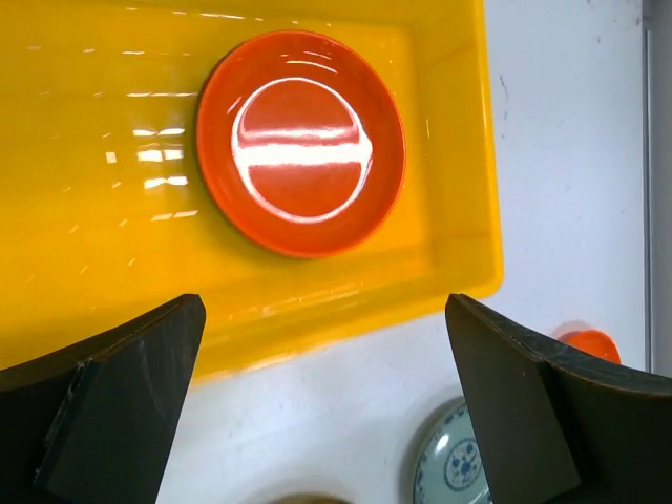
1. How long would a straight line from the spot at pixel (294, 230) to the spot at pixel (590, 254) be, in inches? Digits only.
15.5
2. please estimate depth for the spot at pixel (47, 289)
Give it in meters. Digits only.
0.239
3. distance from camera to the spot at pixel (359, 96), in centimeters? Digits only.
29.9
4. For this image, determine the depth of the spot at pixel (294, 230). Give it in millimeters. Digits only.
286
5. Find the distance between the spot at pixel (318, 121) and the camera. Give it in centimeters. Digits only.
29.5
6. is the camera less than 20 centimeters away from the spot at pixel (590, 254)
No.
